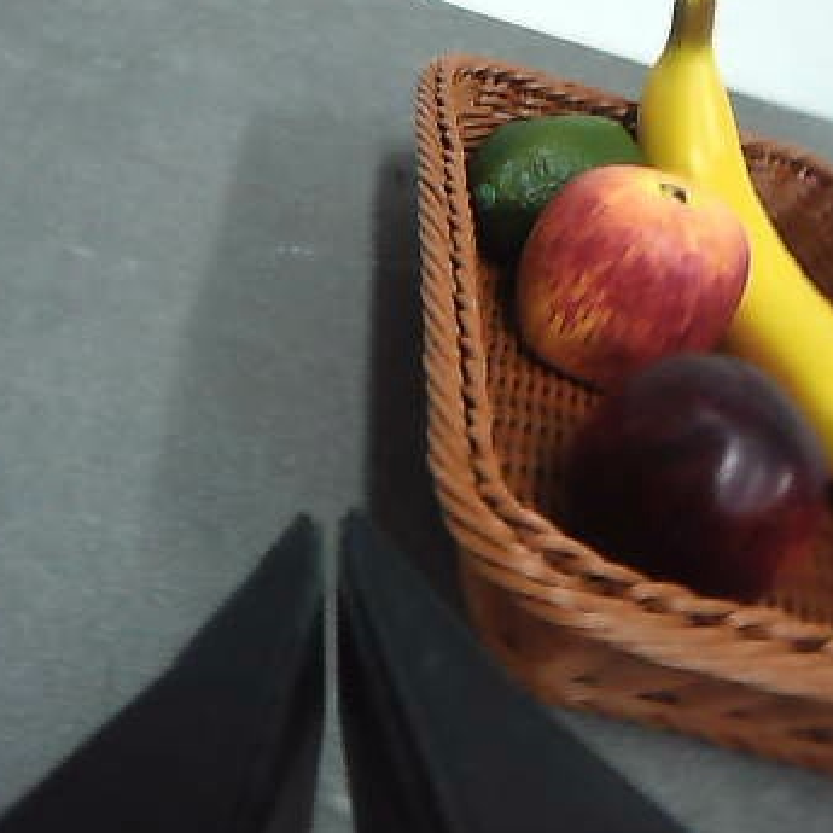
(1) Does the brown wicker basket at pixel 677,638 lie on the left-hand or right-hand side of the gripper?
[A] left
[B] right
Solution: B
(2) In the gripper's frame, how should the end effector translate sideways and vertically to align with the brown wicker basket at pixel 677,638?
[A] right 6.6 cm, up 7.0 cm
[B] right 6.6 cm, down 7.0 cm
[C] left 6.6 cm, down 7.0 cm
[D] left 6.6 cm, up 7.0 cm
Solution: B
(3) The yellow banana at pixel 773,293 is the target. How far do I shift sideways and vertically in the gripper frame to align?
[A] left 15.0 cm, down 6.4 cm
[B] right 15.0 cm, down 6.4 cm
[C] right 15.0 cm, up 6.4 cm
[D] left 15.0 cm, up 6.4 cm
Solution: B
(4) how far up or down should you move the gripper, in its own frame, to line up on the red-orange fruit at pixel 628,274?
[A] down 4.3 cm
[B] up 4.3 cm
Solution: A
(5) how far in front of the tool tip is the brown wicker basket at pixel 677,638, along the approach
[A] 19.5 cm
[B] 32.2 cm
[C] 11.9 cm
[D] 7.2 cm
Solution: D
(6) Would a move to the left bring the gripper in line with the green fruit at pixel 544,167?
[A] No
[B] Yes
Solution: A
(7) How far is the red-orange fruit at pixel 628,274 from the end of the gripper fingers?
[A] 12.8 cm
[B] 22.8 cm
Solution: B
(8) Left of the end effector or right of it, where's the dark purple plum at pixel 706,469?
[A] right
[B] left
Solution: A
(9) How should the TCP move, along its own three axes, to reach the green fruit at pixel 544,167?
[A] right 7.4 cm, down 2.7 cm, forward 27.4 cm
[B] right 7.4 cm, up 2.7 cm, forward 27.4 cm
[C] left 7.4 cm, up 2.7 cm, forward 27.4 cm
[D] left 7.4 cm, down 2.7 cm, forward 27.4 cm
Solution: A
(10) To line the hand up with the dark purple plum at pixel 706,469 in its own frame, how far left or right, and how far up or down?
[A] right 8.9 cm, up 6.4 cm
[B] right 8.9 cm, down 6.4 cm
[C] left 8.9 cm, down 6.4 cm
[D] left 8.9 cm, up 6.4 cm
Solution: B
